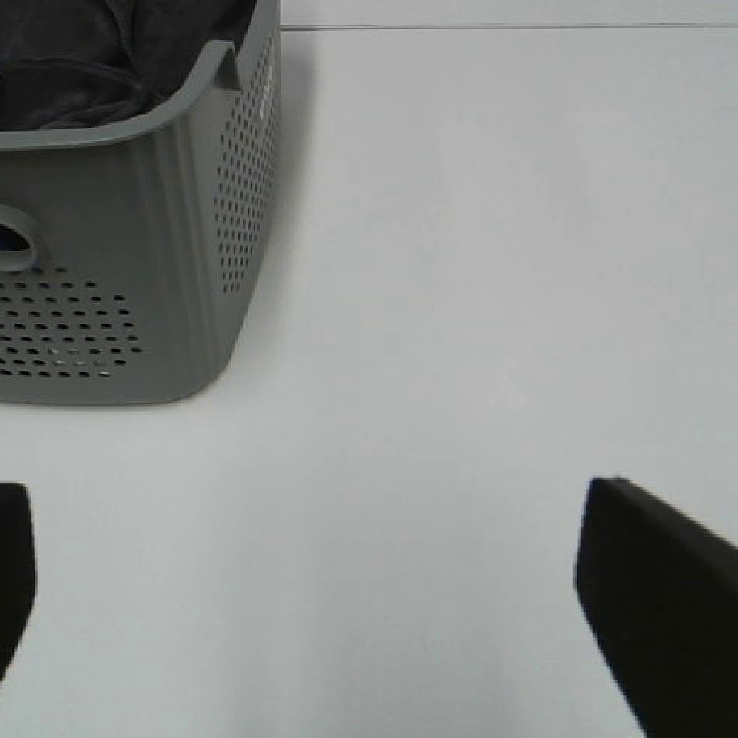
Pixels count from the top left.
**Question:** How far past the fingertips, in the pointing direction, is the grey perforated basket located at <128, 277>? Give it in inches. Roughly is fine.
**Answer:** approx. 9 inches

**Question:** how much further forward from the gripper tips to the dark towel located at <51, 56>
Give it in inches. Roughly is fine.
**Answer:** approx. 16 inches

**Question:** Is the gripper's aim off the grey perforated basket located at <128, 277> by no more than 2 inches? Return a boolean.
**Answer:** false

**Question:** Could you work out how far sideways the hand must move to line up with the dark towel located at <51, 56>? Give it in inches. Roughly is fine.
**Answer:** 6 inches left

